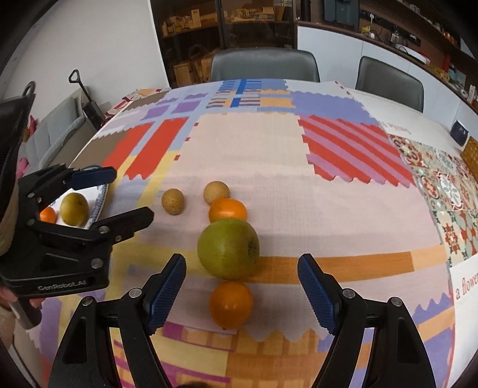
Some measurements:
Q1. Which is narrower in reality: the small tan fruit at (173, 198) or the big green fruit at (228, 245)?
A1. the small tan fruit

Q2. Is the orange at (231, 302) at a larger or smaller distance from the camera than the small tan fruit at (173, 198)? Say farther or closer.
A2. closer

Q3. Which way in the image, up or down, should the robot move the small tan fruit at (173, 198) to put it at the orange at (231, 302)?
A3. down

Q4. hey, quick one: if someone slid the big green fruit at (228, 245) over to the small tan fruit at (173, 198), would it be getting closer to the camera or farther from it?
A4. farther

